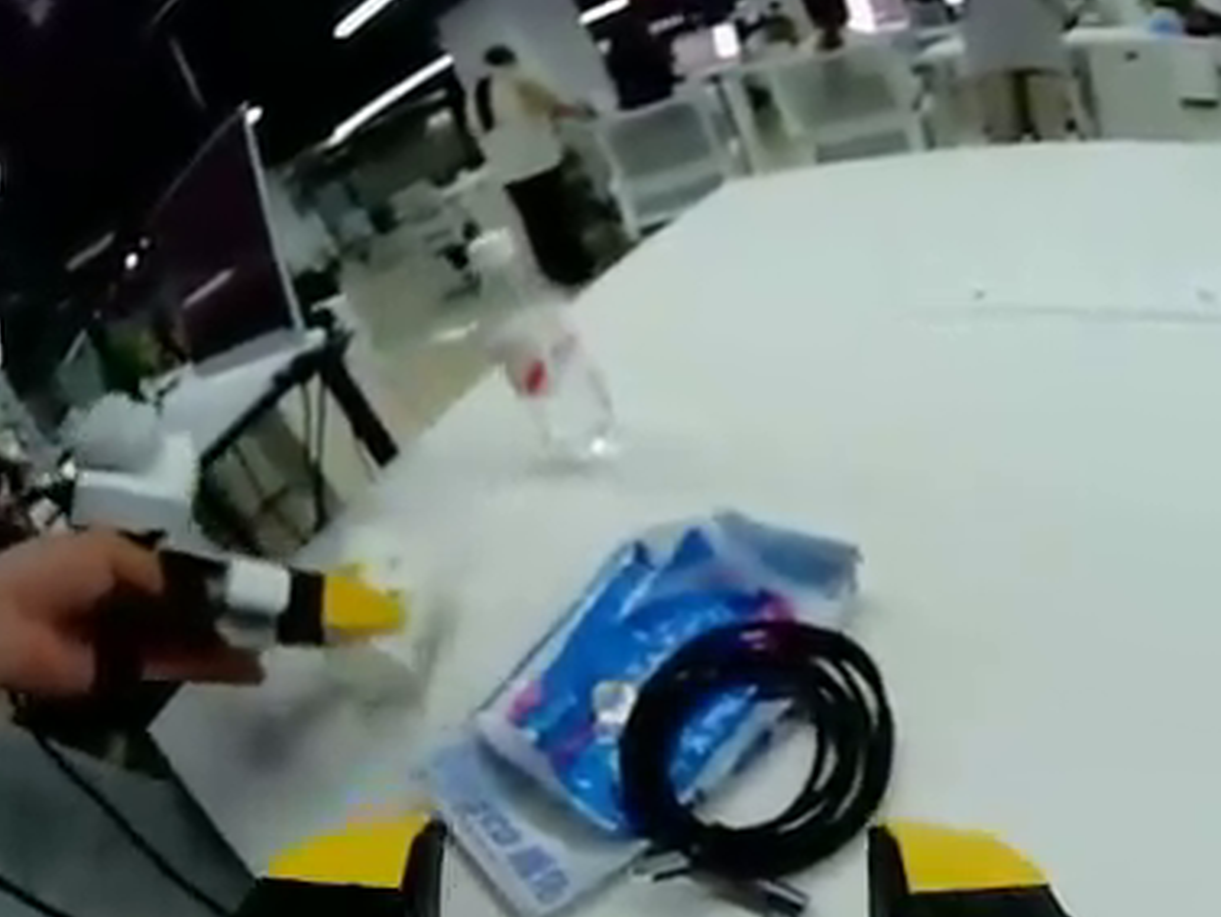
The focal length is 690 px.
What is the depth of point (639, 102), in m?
2.461
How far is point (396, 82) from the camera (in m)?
4.116
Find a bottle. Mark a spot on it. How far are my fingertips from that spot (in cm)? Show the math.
Where the fingertips would meet: pixel (693, 784), depth: about 12.8 cm
Bottle: pixel (529, 335), depth: about 45.1 cm
Forward = object depth - fingertip depth = 45.1 - 12.8 = 32.3 cm
Right of the fingertips: about -8.4 cm
Down from the fingertips: about -16.9 cm
Total distance = sqrt(forward^2 + right^2 + down^2) = sqrt(32.3^2 + (-8.4)^2 + (-16.9)^2) = 37.4 cm
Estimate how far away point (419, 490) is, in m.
0.582
